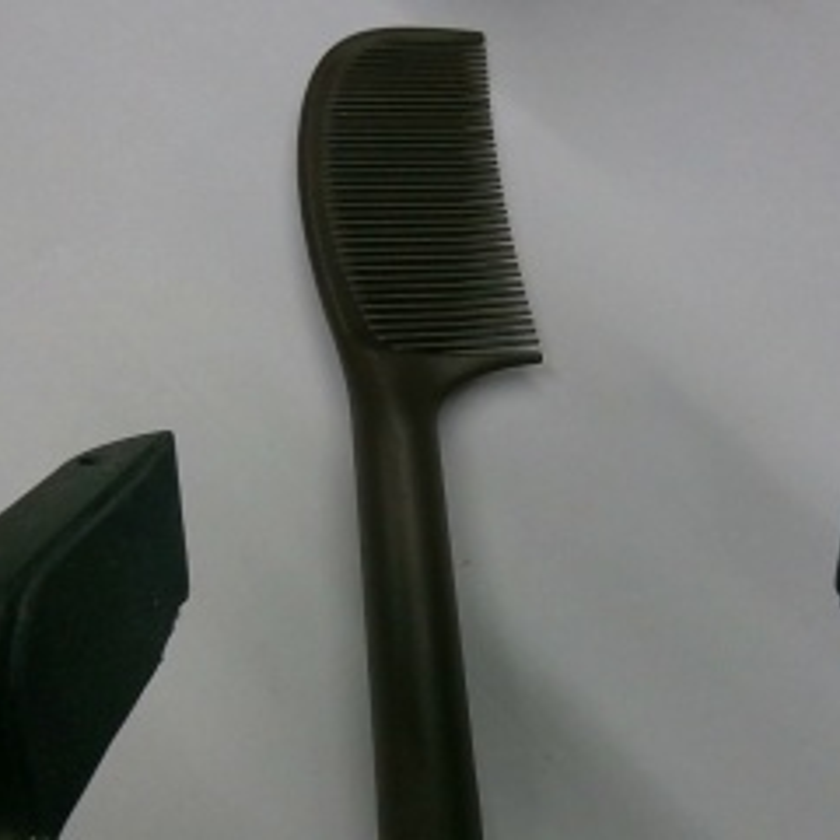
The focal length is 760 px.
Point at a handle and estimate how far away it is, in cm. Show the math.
Pixel: (414, 659)
Opposite edges: (369, 618), (456, 612)
Span in pixels = √((456 - 369)² + (618 - 612)²) = 87 px
Physical span ≈ 1.8 cm
Depth = focal length × physical span / span in pixels = 760 × 1.8 / 87 = 15.7 cm
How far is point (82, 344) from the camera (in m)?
0.178
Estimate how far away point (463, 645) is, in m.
0.159
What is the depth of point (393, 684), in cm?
14.8
